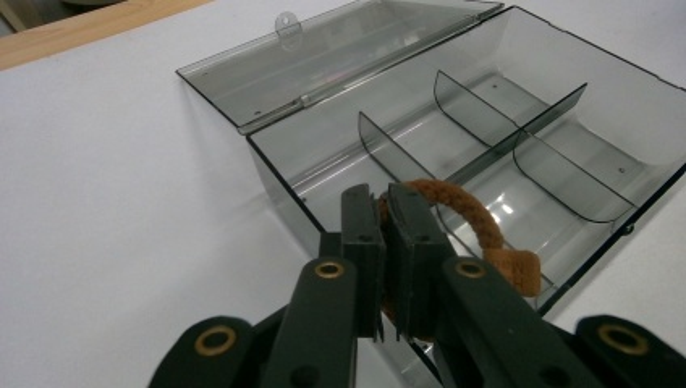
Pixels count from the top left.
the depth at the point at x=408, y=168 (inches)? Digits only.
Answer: 6.8
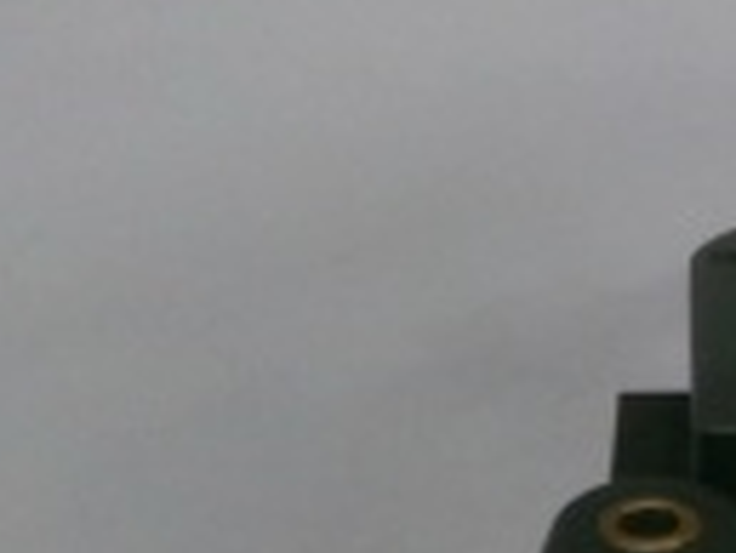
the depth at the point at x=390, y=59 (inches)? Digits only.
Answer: 8.4
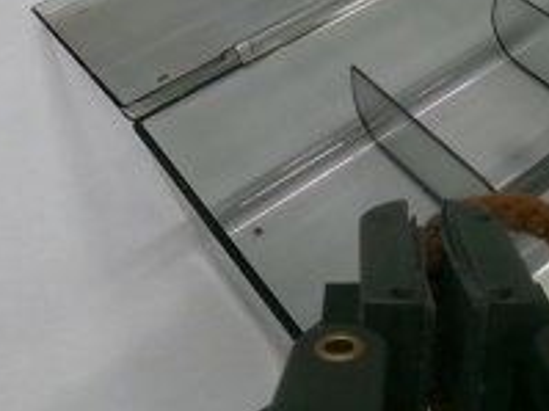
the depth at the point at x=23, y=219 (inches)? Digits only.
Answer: 7.6
